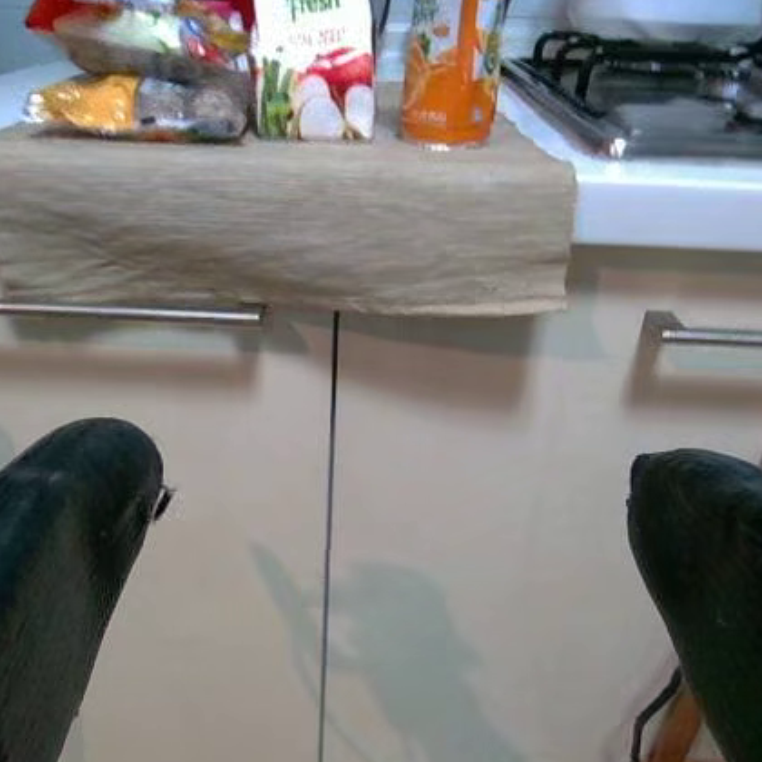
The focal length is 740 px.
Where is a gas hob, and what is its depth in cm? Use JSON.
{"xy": [712, 87], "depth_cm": 56.7}
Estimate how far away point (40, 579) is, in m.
0.069
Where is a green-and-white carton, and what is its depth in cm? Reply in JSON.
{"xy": [312, 51], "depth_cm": 45.2}
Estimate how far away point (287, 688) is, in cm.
65.6
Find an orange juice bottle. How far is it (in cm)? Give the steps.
Pixel: (454, 51)
Edges: (409, 50), (499, 60)
Span in pixels = √((499 − 409)² + (60 − 50)²) = 91 px
True span ≈ 5.4 cm
Distance from the camera = focal length × true span ÷ span in pixels = 740 × 5.4 ÷ 91 = 43.9 cm
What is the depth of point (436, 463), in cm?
52.2
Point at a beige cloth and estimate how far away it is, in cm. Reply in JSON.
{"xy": [278, 214], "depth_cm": 42.1}
